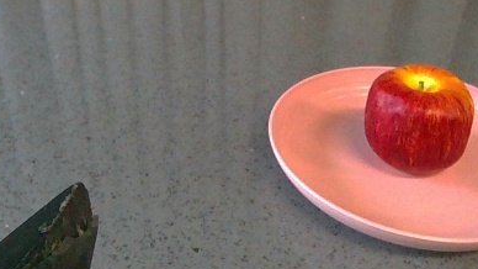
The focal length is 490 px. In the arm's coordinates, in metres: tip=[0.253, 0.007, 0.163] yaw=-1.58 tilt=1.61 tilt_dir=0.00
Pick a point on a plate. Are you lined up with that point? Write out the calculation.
Plate: pixel (345, 164)
Where the gripper would land if it went straight down: below the picture
Gap right in the picture: about 0.067 m
Gap up in the picture: about 0.204 m
Picture right, in the arm's axes = (cos(yaw), sin(yaw)) = (cos(-1.58), sin(-1.58)) = (-0.009, -1.000)
Picture up, in the arm's axes = (-sin(yaw), cos(yaw)) = (1.000, -0.009)
Move = gap right * picture right + gap up * picture up = 0.067 * (-0.009, -1.000) + 0.204 * (1.000, -0.009) = (0.203, -0.069) m
Goal = tip + move = (0.253, 0.007) + (0.203, -0.069) = (0.456, -0.062) m
Length of the move = sqrt(0.203^2 + (-0.069)^2) = 0.214 m
Lined up (within 0.02 m)? 0.214 >= 0.02, so no
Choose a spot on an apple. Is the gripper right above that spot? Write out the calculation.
Apple: pixel (418, 119)
Where the gripper would land if it went straight down: below the picture
Gap right in the picture: about 0.100 m
Gap up in the picture: about 0.178 m
Picture right, in the arm's axes = (cos(yaw), sin(yaw)) = (cos(-1.58), sin(-1.58)) = (-0.009, -1.000)
Picture up, in the arm's axes = (-sin(yaw), cos(yaw)) = (1.000, -0.009)
Move = gap right * picture right + gap up * picture up = 0.100 * (-0.009, -1.000) + 0.178 * (1.000, -0.009) = (0.177, -0.102) m
Goal = tip + move = (0.253, 0.007) + (0.177, -0.102) = (0.430, -0.095) m
Length of the move = sqrt(0.177^2 + (-0.102)^2) = 0.204 m
Lined up (within 0.02 m)? 0.204 >= 0.02, so no
